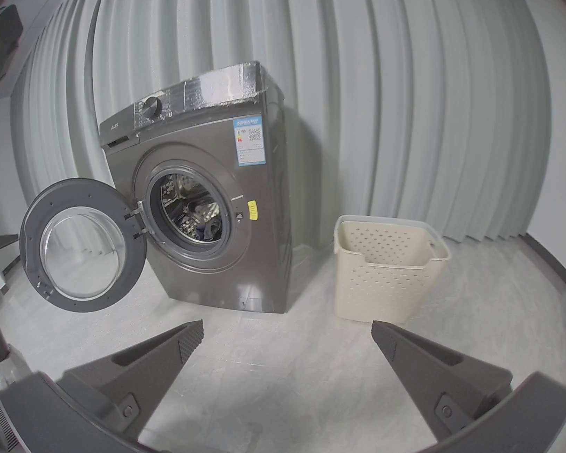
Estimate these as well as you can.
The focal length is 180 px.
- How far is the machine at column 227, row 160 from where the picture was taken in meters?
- It's roughly 0.429 m from the lens.
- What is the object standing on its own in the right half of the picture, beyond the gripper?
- It is a cream-coloured plastic basket with holes in its sides.
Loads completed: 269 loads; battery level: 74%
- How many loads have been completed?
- 269 loads
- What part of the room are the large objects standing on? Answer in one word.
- Floor
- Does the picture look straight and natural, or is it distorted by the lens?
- It is distorted by a wide-angle lens, so straight lines look curved, especially near the edges.
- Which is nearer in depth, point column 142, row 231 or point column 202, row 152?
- Closer: point column 202, row 152
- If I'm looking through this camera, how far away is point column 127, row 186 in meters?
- It's about 0.505 m away.
